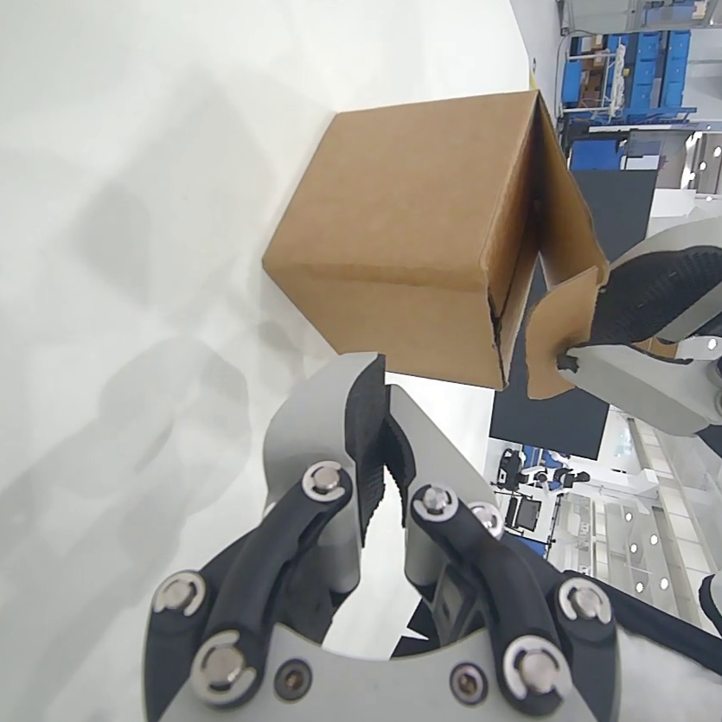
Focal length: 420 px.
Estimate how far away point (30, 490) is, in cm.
9.4
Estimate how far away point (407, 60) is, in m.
0.223
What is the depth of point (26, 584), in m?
0.095
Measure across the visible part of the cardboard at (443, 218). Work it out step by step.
True size ~ 10.9 cm
Edge pixels: (416, 375), (464, 99)
Apparent size = sqrt((464 - 416)**2 + (375 - 99)**2) = 280 px
